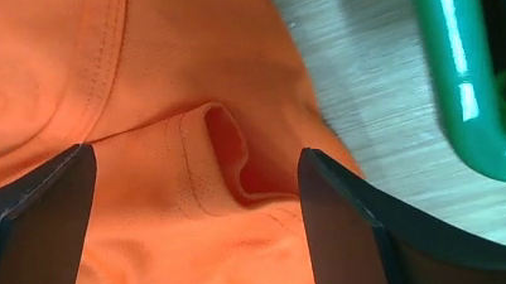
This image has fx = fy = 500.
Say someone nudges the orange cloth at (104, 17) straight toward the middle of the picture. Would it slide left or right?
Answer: Right.
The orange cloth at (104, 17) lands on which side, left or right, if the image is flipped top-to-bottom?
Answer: Left.
